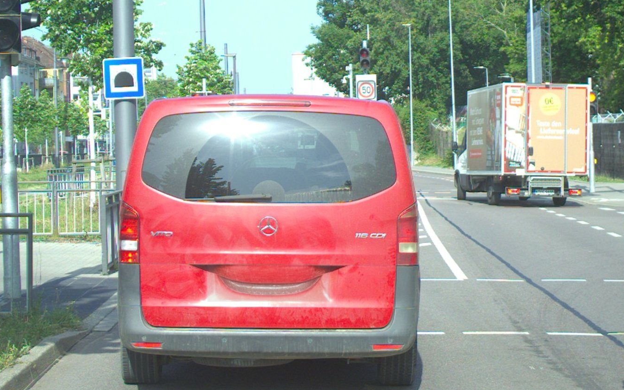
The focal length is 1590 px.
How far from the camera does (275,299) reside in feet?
30.8

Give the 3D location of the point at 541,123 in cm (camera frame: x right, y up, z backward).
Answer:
(560, 173, -3884)

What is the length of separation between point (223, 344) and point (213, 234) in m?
0.62

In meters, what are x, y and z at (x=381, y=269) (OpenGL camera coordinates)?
(0.39, -0.42, -9.08)

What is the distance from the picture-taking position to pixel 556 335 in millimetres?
13139

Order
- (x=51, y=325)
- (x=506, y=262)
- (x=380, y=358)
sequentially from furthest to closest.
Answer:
1. (x=506, y=262)
2. (x=51, y=325)
3. (x=380, y=358)

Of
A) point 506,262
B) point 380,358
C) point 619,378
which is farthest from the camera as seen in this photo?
point 506,262

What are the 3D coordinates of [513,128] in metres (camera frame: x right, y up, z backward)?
(4.91, 1.60, -38.90)

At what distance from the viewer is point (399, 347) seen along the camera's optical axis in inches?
357

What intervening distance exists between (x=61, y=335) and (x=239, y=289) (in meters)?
3.33

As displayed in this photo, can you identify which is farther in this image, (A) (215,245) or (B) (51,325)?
(B) (51,325)

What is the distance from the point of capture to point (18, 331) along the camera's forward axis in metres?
12.3

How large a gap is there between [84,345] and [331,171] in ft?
12.2

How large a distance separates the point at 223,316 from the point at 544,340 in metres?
4.56

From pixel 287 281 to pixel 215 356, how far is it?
0.59 meters

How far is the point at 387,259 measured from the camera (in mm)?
9099

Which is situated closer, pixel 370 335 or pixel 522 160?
pixel 370 335

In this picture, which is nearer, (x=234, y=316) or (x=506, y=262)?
(x=234, y=316)

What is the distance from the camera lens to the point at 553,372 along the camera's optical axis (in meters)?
11.1

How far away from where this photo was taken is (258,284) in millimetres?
9088

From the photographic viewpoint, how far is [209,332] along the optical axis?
908 centimetres

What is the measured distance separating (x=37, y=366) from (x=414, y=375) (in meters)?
2.58

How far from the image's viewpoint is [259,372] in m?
9.28
